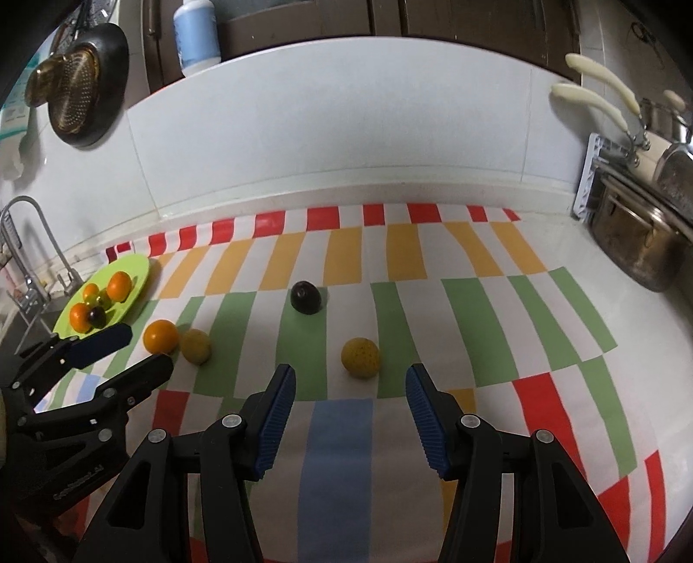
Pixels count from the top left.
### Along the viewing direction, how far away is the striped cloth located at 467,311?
Around 8.4 inches.

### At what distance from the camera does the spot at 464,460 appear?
The spot at 464,460 sits about 2.4 inches away.

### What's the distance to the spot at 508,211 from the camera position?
Roughly 13.1 inches from the viewpoint.

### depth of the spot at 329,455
That's 5.5 inches.

